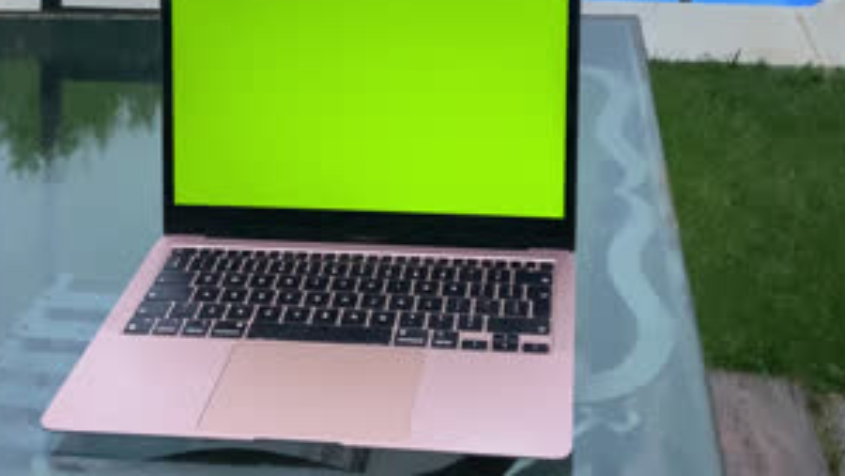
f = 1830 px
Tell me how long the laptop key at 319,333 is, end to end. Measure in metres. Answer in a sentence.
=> The estimated length of the laptop key at 319,333 is 0.09 m.
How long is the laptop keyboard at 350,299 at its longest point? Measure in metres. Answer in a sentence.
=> The estimated length of the laptop keyboard at 350,299 is 0.27 m.
